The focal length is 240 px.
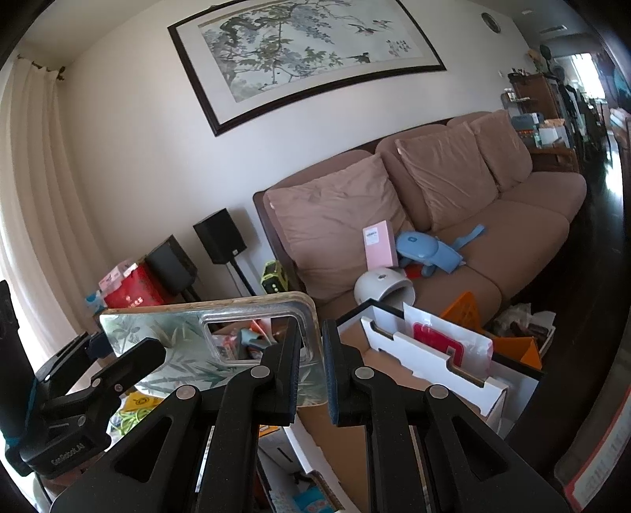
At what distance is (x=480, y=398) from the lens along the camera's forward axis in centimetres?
16.7

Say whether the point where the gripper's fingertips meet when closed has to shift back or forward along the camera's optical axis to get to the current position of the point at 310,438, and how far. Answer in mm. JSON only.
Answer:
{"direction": "forward", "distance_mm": 121}

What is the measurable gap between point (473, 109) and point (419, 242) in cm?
151.4

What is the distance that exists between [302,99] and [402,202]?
2.529 ft

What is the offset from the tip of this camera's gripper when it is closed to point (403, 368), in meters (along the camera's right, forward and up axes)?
(0.131, 0.169, -0.112)

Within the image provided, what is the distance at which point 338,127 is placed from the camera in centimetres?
117.9

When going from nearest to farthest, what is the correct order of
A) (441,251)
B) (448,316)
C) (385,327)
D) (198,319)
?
1. (198,319)
2. (385,327)
3. (448,316)
4. (441,251)

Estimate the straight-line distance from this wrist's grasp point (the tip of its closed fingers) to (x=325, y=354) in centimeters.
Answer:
2.9

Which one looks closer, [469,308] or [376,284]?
[469,308]

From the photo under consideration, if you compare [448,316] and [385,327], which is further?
[448,316]

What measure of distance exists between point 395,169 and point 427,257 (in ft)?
1.714

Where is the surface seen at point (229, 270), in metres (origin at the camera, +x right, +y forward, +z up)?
(-0.416, 1.224, -0.043)

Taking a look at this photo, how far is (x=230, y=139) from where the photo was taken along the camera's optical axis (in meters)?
1.098

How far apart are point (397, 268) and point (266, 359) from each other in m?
0.843

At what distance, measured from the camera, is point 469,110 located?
1.272 metres

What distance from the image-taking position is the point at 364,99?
1.158 meters

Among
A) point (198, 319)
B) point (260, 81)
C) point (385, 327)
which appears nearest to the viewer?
point (198, 319)

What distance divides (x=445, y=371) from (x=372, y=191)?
0.886 m

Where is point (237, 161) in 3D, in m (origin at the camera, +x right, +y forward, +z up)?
(-0.371, 1.136, 0.519)

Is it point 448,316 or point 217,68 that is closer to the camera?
point 448,316

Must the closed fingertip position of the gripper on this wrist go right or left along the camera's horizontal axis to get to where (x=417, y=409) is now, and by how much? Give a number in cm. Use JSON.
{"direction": "right", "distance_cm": 3.5}

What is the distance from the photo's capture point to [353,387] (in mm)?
77

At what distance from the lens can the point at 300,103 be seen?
1110mm

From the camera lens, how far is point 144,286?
82.2 cm

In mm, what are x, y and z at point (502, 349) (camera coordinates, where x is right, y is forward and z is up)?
(488, 441, -221)

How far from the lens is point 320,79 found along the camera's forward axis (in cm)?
108.7

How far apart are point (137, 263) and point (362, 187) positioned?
3.305ft
